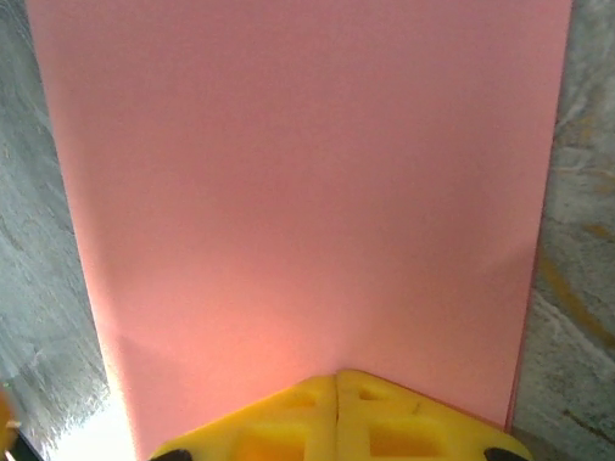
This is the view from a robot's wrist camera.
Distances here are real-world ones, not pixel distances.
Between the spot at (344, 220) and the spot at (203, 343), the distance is 6 centimetres.
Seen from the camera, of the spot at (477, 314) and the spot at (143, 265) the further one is the spot at (143, 265).
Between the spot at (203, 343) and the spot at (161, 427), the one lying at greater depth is the spot at (161, 427).
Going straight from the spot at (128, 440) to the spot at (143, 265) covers 9 centimetres.
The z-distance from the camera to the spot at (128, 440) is 19 centimetres.
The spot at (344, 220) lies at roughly 8 centimetres from the camera.
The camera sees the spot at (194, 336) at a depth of 13 centimetres.
